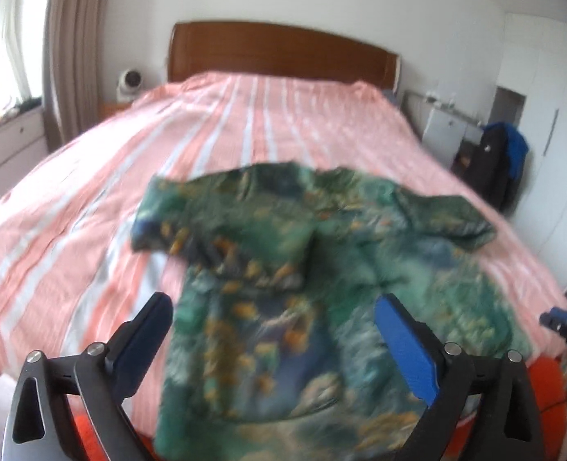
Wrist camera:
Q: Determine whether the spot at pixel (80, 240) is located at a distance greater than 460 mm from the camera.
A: no
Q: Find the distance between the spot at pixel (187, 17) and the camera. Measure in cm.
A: 141.0 cm
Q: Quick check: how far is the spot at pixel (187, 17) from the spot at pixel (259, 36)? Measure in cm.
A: 67.8 cm
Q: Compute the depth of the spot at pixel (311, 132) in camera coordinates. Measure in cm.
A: 96.0 cm
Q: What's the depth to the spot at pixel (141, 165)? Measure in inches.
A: 20.9 in
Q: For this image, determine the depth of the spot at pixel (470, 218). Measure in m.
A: 0.429 m
